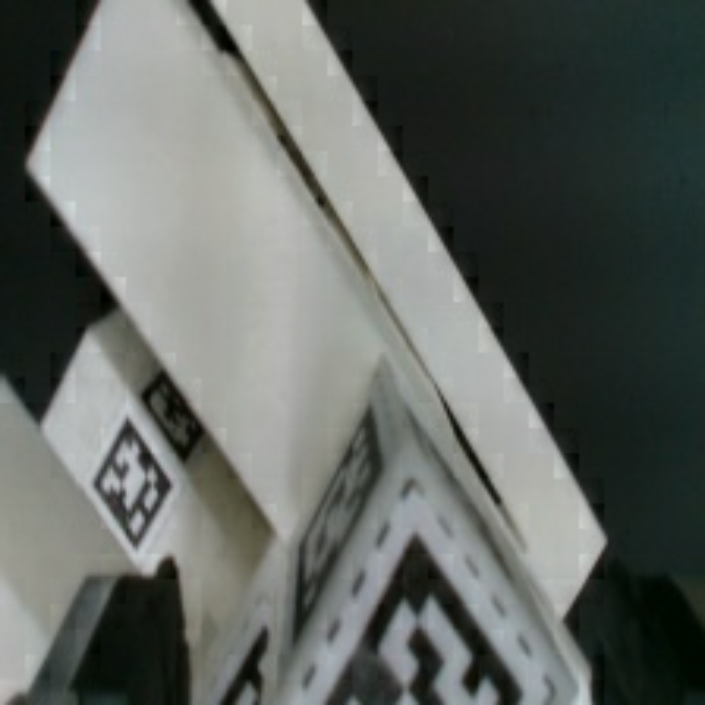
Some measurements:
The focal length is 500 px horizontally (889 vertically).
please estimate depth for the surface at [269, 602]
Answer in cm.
Approximately 10.5 cm
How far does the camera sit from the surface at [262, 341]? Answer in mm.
Approximately 97 mm
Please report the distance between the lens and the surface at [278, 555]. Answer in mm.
Approximately 103 mm
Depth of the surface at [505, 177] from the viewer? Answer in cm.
Approximately 19.3 cm
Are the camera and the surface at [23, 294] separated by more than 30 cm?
No
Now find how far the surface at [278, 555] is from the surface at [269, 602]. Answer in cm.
Approximately 0.7 cm
